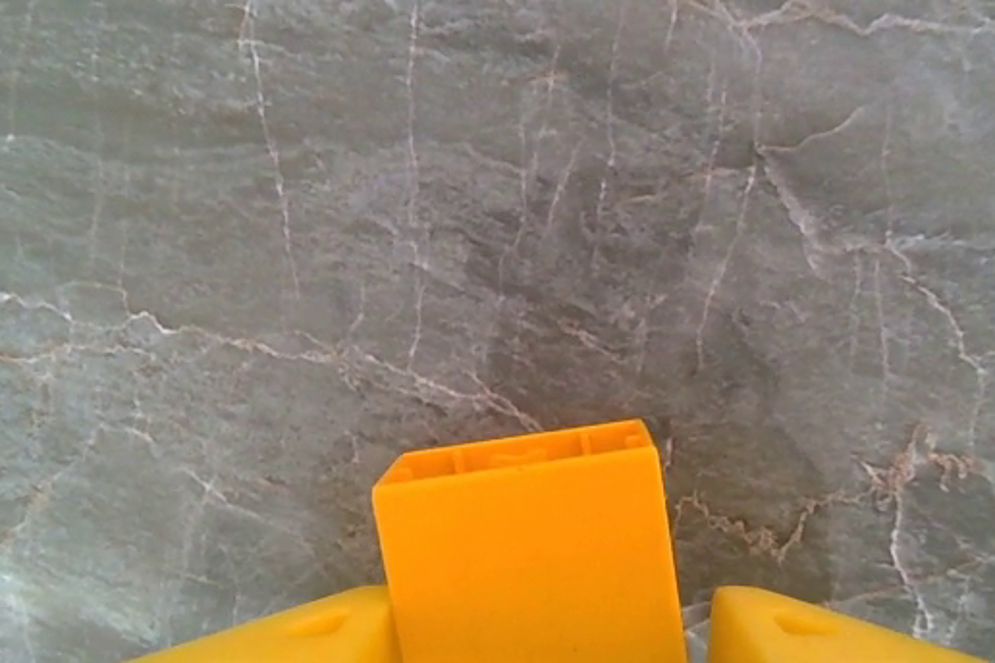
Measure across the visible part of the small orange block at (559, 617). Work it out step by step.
True span ≈ 3.1 cm
Edges: (399, 641), (678, 601)
Apparent span = √((678 − 399)² + (641 − 601)²) = 282 px
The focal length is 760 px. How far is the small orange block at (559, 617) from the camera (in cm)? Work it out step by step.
Depth = focal length × true span ÷ apparent span = 760 × 3.1 ÷ 282 = 8.4 cm
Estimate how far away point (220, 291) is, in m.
0.097
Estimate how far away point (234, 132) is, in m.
0.094
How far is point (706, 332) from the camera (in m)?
0.095
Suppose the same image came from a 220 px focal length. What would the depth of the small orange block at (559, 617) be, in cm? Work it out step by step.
Depth = focal length × true span ÷ apparent span = 220 × 3.1 ÷ 282 = 2.4 cm
